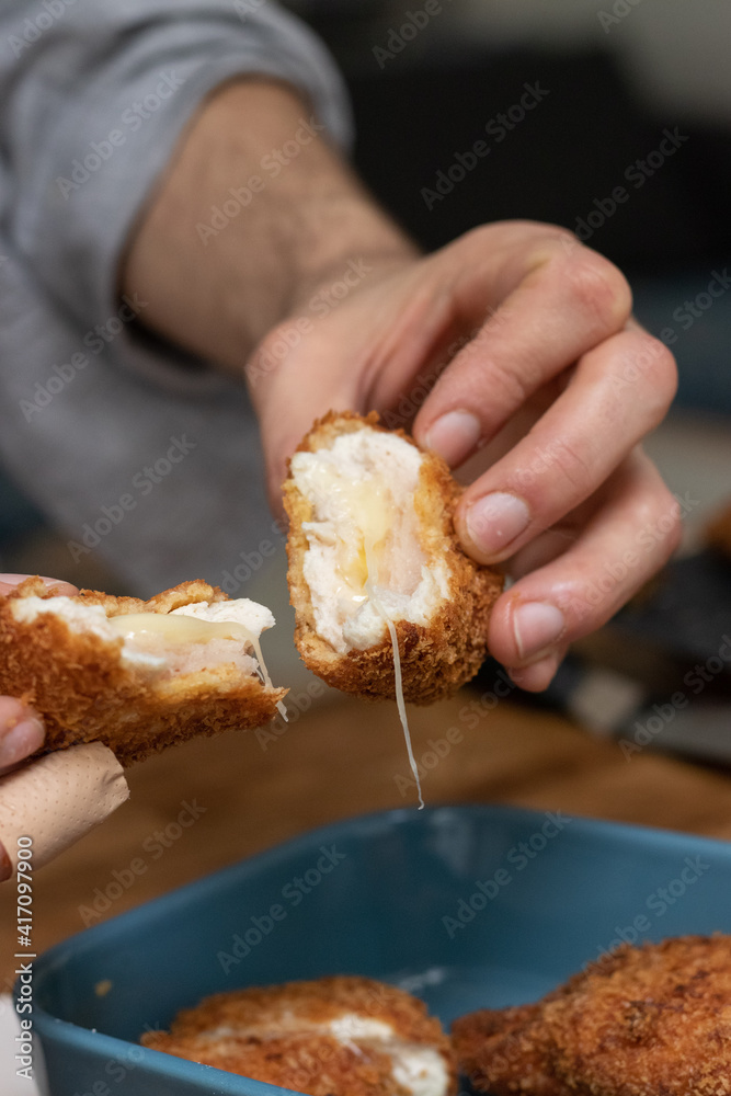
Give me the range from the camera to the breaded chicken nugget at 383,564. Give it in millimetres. About 373 millimeters.
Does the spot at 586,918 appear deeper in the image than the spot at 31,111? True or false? False.
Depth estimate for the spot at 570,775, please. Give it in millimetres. About 502 millimeters.
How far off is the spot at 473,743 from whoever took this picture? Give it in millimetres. About 526 millimeters.
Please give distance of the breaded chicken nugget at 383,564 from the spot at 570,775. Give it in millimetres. About 158 millimeters.
